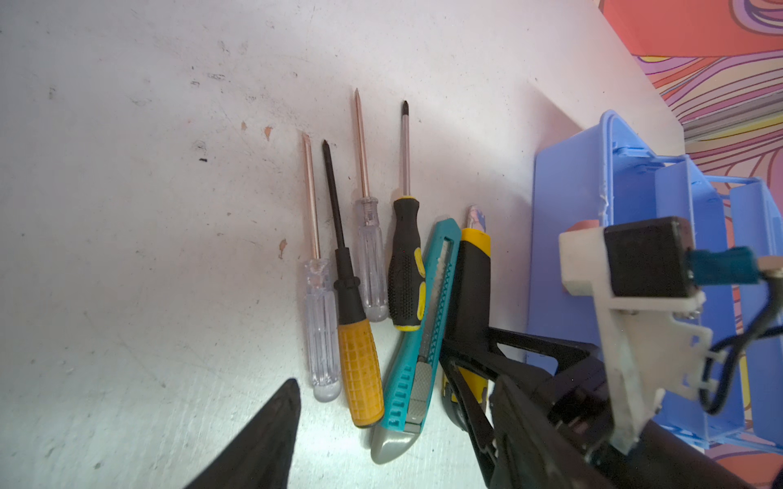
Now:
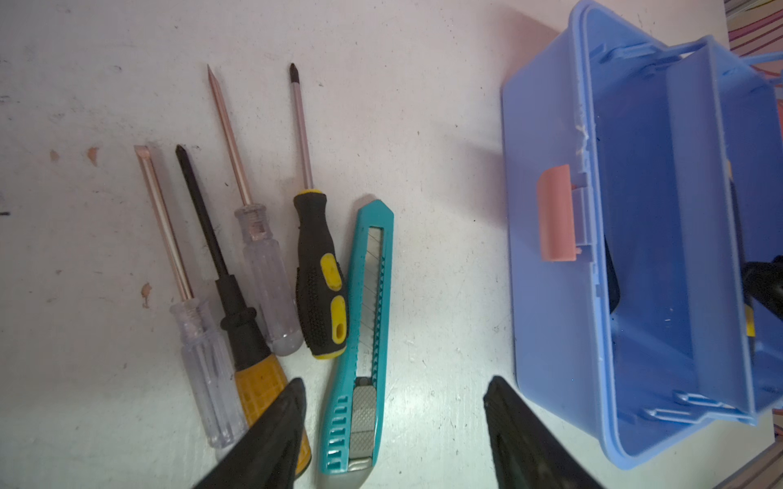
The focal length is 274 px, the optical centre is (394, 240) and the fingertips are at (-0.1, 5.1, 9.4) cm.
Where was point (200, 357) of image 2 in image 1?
[316, 308]
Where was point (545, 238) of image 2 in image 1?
[570, 274]
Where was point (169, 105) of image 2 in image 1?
[322, 109]
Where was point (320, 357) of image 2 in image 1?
[401, 328]
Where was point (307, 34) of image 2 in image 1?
[416, 82]
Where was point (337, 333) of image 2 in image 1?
[420, 311]
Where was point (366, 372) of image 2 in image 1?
[425, 352]
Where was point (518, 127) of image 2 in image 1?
[548, 186]
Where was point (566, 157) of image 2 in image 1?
[589, 215]
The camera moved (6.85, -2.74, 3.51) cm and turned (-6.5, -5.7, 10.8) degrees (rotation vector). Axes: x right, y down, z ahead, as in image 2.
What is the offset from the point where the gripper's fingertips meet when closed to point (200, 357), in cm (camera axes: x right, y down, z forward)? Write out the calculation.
Same point in image 1: (316, 308)
Lens distortion: small
Corrected for the turn = (316, 308) rotated by (6.5, 5.7, -10.8) degrees = (357, 285)
Disparity in x = 357 - 200 = 157 px
Pixels from centre = 357 - 394 = -37 px
Depth = (focal length * move right - pixels from centre * move ahead) / disparity = (274 * 6.85 - (-37) * 3.51) / 157 = (1876.9 - (-129.87)) / 157 = 2006.77 / 157 = 12.8 cm
Right of the camera ~ -9.1 cm
Down from the camera ~ 5.1 cm
From the fingertips = (right, down, depth) - fingertips = (-9.1, 5.1, 12.8) - (-0.1, 5.1, 9.4) = (-9.0, 0.0, 3.4) cm
Between the fingers? no
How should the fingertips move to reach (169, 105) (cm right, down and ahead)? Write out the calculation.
Same point in image 1: (322, 109)
Lens distortion: small
Corrected for the turn = (322, 109) rotated by (6.5, 5.7, -10.8) degrees = (320, 87)
Disparity in x = 320 - 169 = 151 px
Pixels from centre = 320 - 394 = -74 px
Depth = (focal length * move right - pixels from centre * move ahead) / disparity = (274 * 6.85 - (-74) * 3.51) / 151 = (1876.9 - (-259.74)) / 151 = 2136.64 / 151 = 14.1 cm
Right of the camera ~ -11.6 cm
Down from the camera ~ -6.6 cm
From the fingertips = (right, down, depth) - fingertips = (-11.6, -6.6, 14.1) - (-0.1, 5.1, 9.4) = (-11.5, -11.7, 4.7) cm
Between the fingers? no
